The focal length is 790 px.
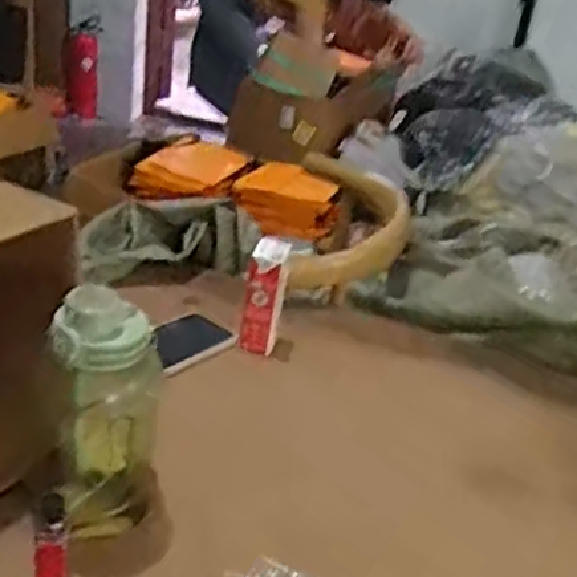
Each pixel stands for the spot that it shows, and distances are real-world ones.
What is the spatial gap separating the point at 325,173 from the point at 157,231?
16.31 inches

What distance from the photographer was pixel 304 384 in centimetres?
91.3

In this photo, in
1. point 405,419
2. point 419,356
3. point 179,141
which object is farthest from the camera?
point 179,141

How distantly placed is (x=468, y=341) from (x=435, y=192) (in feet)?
6.165

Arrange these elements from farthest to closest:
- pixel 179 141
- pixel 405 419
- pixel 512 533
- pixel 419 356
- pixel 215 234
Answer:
1. pixel 179 141
2. pixel 215 234
3. pixel 419 356
4. pixel 405 419
5. pixel 512 533

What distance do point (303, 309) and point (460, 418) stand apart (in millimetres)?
269

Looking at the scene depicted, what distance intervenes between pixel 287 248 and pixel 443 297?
36.9 centimetres

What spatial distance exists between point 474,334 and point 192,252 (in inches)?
16.59

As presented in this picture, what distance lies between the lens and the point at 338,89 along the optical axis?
2.863 meters

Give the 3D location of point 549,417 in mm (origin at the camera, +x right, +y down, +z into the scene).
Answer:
(309, 153, 948)

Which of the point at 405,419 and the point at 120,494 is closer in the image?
the point at 120,494

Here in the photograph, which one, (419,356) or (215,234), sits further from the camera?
(215,234)

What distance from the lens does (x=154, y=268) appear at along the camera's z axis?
112.7 centimetres

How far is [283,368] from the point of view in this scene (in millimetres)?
932

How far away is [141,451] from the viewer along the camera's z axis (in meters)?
0.692

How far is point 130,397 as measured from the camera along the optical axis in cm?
64.2

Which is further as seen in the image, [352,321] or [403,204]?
[403,204]

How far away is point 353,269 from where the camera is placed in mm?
1202

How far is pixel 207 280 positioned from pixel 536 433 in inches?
20.12

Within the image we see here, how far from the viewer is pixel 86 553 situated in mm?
649

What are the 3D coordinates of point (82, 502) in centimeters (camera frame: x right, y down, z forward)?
(-17.3, 18.0, 65.9)

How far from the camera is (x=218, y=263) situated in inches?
47.36

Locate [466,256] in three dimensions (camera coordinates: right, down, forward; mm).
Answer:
(290, -52, 1304)
